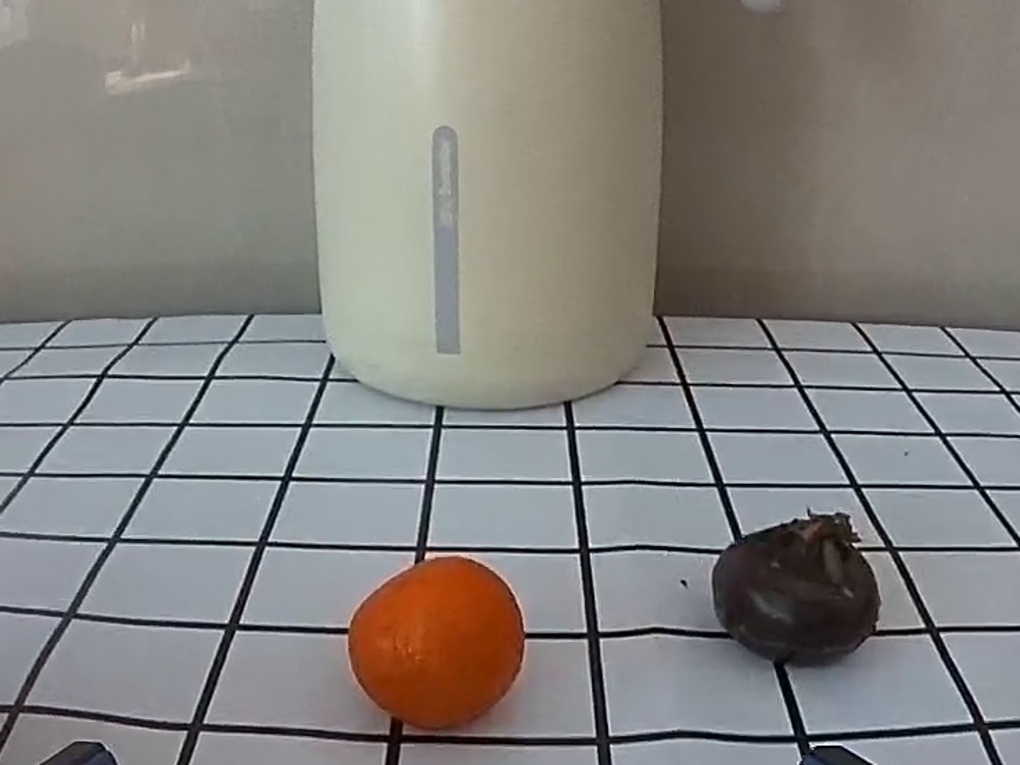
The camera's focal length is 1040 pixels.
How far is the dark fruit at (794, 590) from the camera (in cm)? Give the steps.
Real span ≈ 3.7 cm
Edge pixels: (774, 526), (818, 665)
Span in the image = √((818 - 774)² + (665 - 526)²) = 146 px
Depth = focal length · real span / span in the image = 1040 · 3.7 / 146 = 26.4 cm
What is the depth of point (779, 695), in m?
0.246
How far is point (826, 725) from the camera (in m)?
0.235
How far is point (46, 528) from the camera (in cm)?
31.8
